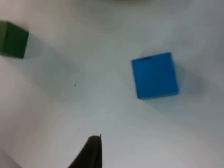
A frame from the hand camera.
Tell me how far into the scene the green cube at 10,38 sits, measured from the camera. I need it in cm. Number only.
34.2
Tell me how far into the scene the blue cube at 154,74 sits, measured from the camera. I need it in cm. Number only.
26.8
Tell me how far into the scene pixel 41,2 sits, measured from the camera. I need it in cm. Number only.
38.3
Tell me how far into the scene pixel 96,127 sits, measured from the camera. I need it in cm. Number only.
32.6
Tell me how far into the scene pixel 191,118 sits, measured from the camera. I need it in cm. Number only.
29.6
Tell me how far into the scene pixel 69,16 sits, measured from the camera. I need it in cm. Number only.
36.6
